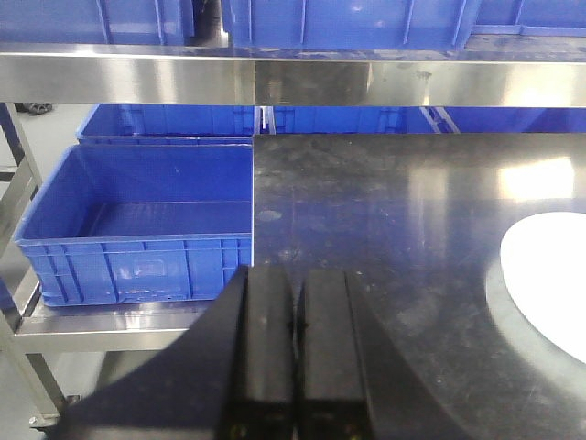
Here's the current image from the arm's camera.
does the spot at (x=344, y=360) sit further than 200mm away from the lens
A: Yes
B: No
B
does the spot at (x=550, y=172) sit further than 200mm away from the lens
A: No
B: Yes
B
does the spot at (x=111, y=142) sit further than 450mm away from the lens
A: Yes
B: No
A
does the spot at (x=35, y=382) sit further than 500mm away from the lens
A: No
B: Yes
B
